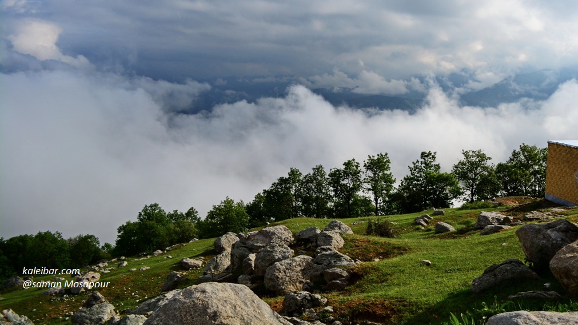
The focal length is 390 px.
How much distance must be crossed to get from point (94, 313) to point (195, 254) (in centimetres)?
2375

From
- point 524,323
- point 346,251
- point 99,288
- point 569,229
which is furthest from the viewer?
point 99,288

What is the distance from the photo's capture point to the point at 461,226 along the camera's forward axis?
4312 cm

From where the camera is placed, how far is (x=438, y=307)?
16.2 meters

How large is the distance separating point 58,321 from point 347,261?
77.6ft

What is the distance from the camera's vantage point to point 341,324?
16359 millimetres

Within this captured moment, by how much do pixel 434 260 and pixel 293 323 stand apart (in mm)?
13231

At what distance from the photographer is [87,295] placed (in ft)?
125

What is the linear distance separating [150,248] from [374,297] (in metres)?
66.4

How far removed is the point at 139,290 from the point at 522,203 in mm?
48108

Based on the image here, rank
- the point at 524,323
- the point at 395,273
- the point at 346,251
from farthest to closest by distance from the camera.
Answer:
the point at 346,251 > the point at 395,273 > the point at 524,323

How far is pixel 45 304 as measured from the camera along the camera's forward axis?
3588 cm

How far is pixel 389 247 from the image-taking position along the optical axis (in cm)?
3094

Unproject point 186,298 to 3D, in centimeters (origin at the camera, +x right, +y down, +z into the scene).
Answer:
(-322, 429, 1220)

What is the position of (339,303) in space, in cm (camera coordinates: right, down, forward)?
(243, 672, 1852)

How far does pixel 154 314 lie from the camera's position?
39.8 ft

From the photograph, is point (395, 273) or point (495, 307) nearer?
point (495, 307)

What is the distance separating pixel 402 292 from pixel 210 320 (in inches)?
420

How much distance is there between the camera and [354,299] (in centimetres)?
1867

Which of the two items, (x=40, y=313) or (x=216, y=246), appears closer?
(x=40, y=313)

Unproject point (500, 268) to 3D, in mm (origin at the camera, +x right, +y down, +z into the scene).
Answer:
(9471, 4736, 17344)

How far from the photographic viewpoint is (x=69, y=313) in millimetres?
32531

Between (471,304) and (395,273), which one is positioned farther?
(395,273)
